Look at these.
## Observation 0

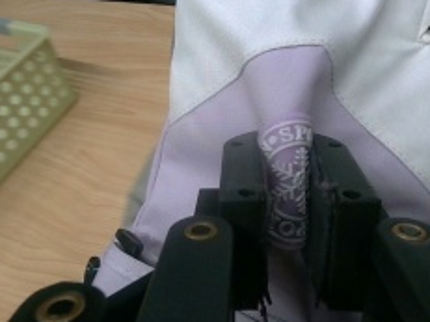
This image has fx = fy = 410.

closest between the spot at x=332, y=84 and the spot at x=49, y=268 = The spot at x=332, y=84.
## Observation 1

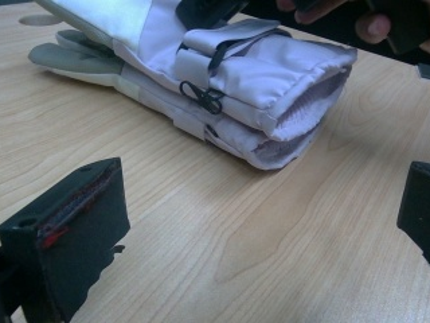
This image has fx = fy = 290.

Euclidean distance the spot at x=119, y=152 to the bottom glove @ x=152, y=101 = 2.0 inches.
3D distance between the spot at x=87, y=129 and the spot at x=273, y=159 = 5.2 inches.
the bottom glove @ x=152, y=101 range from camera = 8.8 inches.
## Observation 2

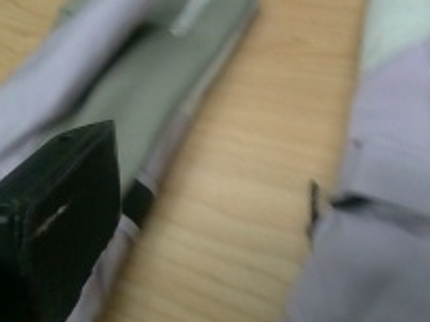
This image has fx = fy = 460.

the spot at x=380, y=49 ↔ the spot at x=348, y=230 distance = 3.5 inches.
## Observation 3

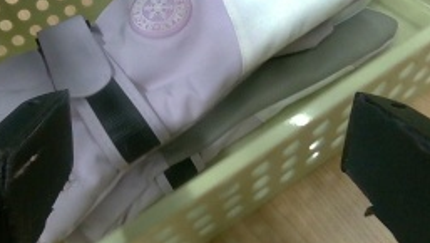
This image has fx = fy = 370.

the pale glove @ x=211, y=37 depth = 6.5 inches.
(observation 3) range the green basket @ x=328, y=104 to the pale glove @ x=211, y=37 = 2.5 inches.
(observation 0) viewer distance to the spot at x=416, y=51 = 4.5 inches.
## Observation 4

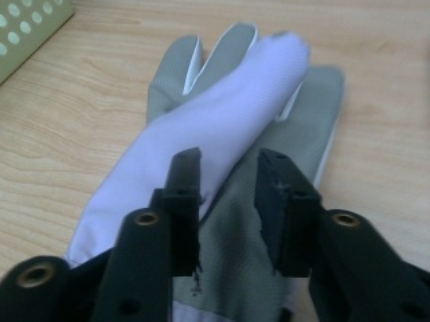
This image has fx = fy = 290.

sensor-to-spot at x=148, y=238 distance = 2.5 inches.
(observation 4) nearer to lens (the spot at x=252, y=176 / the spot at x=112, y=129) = The spot at x=252, y=176.
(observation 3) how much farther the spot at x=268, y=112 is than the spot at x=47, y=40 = 1.4 inches.
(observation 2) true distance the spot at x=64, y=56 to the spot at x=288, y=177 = 4.7 inches.
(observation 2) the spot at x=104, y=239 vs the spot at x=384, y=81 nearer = The spot at x=104, y=239.
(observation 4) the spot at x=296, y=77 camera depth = 5.1 inches.
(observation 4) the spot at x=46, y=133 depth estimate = 7.9 inches.
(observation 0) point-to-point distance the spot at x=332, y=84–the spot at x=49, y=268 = 11.3 inches.
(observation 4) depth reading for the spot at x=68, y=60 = 9.6 inches.
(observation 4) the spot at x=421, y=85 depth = 7.4 inches.
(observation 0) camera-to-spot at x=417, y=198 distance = 4.4 inches.
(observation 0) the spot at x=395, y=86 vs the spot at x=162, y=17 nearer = The spot at x=395, y=86.
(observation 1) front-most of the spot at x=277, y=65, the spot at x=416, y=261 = The spot at x=416, y=261.
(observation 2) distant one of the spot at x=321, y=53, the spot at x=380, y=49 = The spot at x=321, y=53.
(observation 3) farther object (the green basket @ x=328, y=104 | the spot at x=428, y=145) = The green basket @ x=328, y=104.
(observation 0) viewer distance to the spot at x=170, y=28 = 19.6 inches.
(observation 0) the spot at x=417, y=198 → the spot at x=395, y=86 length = 1.3 inches.
